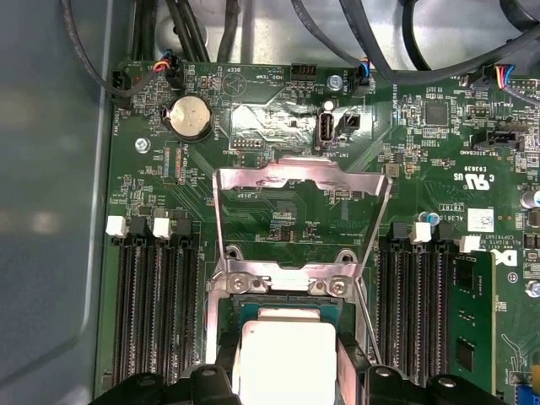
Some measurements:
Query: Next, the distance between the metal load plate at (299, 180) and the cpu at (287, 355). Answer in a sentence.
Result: The distance of the metal load plate at (299, 180) from the cpu at (287, 355) is about 8.1 cm.
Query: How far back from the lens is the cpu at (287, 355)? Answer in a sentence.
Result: The cpu at (287, 355) has a depth from the camera of 14.8 cm.
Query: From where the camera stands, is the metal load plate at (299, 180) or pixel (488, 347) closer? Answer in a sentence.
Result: Of the metal load plate at (299, 180) and pixel (488, 347), the camera is closer to pixel (488, 347).
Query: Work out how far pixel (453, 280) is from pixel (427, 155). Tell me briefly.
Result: Going straight from pixel (453, 280) to pixel (427, 155) covers 6.1 cm.
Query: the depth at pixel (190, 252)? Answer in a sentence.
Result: Relative to the camera, pixel (190, 252) sits at a depth of 16.0 cm.
